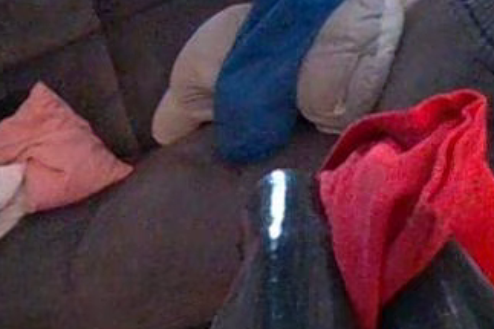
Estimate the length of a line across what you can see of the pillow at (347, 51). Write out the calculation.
Physical size ≈ 12.3 cm
Edges: (319, 37), (389, 72)
Size in pixels = √((389 − 319)² + (72 − 37)²) = 78 px
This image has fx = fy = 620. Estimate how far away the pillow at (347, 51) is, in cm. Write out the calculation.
Distance = focal length × physical size ÷ size in pixels = 620 × 12.3 ÷ 78 = 97.8 cm
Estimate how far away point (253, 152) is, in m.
1.086
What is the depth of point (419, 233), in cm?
6.4
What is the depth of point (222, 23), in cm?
116.5
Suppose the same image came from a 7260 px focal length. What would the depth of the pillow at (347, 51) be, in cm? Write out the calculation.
Distance = focal length × physical size ÷ size in pixels = 7260 × 12.3 ÷ 78 = 1144.8 cm
